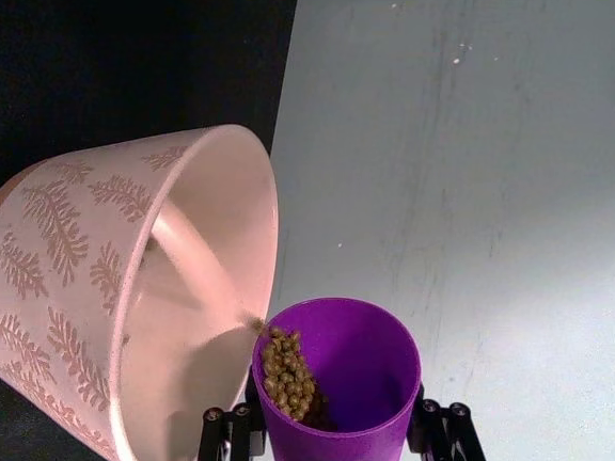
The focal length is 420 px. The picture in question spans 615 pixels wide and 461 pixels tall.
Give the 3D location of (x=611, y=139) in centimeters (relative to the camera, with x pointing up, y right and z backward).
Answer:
(13.8, 45.9, -63.3)

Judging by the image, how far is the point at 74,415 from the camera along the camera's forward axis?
11.9 centimetres

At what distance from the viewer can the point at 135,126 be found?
219 millimetres

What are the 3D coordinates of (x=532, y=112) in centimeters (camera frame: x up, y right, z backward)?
(18.5, 35.2, -65.6)

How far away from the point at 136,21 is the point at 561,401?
0.73m

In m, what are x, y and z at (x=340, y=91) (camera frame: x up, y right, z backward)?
(0.240, 0.056, -0.719)

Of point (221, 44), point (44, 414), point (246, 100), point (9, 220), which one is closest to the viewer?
point (9, 220)

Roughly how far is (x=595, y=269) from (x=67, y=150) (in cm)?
70.6

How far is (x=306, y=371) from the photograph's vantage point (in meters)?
0.16

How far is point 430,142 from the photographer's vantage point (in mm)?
685

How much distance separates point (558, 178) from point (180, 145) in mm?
671

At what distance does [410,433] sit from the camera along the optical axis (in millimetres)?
139

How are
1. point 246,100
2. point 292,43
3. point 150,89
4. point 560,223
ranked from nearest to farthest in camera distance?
point 150,89, point 246,100, point 560,223, point 292,43

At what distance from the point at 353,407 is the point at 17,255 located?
129mm

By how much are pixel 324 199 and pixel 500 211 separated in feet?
0.92

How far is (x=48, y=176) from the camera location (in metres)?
0.14

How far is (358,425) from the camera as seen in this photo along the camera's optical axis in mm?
166

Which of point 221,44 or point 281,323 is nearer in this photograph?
point 281,323

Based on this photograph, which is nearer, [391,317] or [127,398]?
[391,317]

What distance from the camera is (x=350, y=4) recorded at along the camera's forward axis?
72.2 centimetres

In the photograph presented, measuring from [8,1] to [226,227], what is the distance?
0.415 ft

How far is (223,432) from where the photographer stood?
0.13 metres

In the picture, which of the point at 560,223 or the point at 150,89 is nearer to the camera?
the point at 150,89
